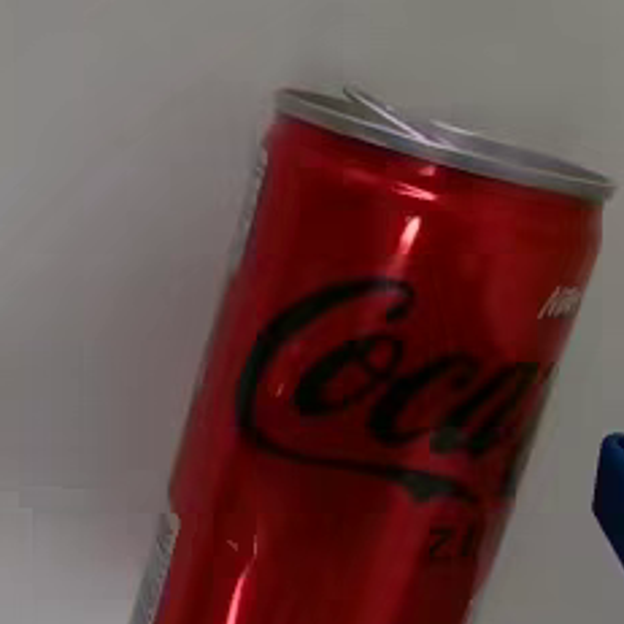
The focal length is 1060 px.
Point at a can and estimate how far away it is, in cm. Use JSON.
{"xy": [376, 368], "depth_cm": 14.0}
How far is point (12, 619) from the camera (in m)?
0.196
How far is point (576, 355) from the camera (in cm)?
20.1
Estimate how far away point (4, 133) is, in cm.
17.9
